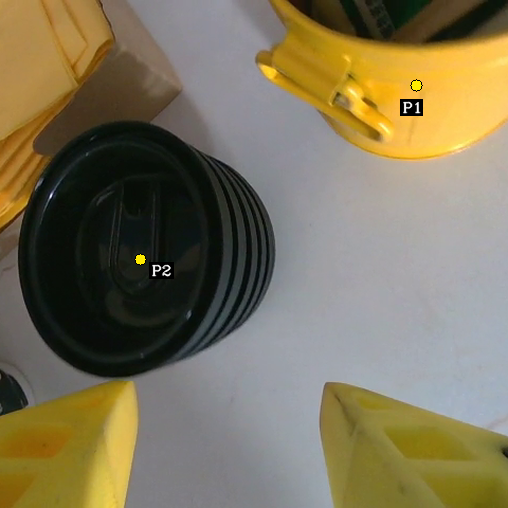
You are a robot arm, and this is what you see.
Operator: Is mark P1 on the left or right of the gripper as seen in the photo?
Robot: Mark P1? right.
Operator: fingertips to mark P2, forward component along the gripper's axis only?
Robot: Roughly 7.5 cm ahead of the tips.
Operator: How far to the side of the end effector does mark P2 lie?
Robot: Close to 3.4 cm left.
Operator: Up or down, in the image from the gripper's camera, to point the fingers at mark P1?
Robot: Looks like up.
